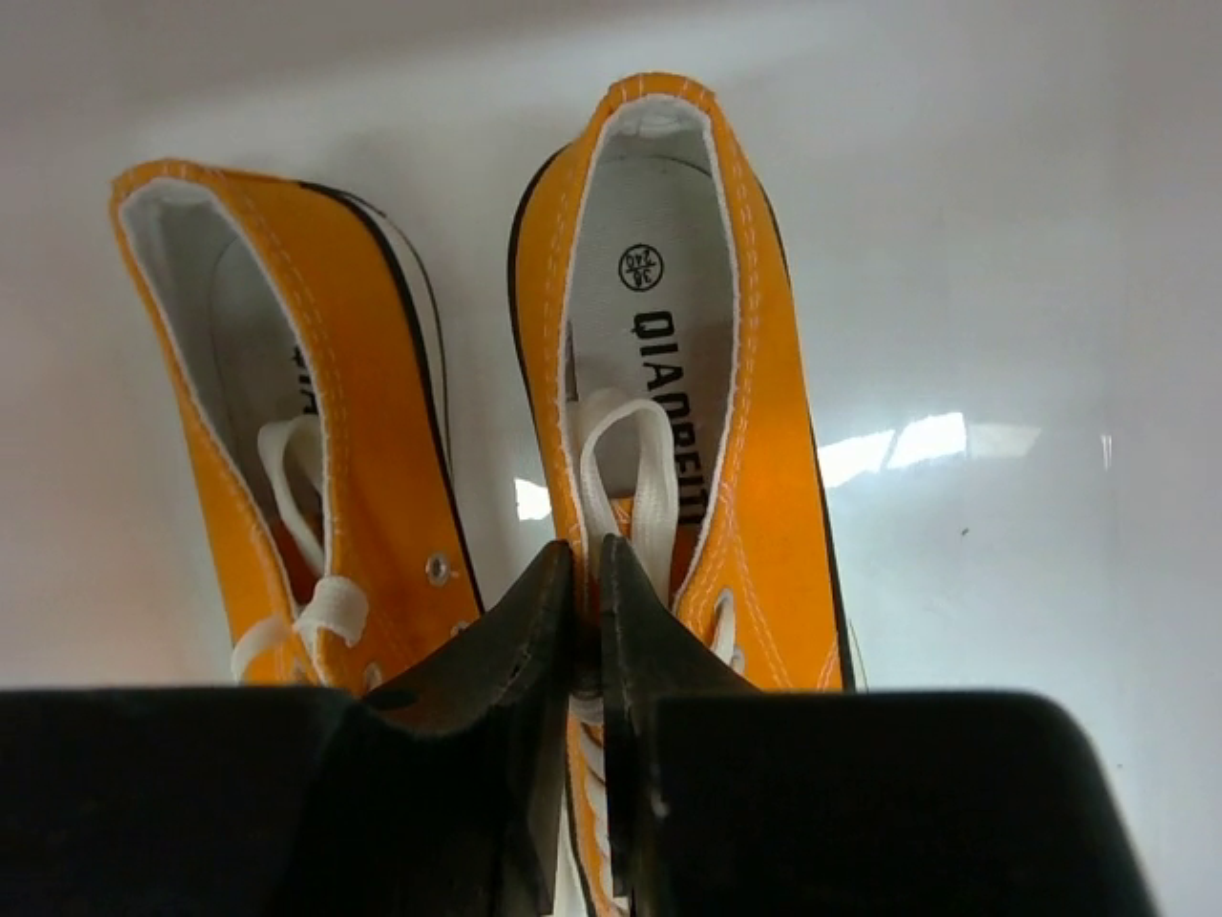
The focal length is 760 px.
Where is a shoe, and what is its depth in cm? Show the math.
Position in the image: (652, 300)
Endpoints: (533, 414), (803, 371)
Size in pixels = √((803 − 533)² + (414 − 371)²) = 273 px
True size ≈ 5.4 cm
Distance from the camera = focal length × true size ÷ size in pixels = 760 × 5.4 ÷ 273 = 15.0 cm
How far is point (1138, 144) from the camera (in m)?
0.177
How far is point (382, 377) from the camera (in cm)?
16.3
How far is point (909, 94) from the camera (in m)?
0.182
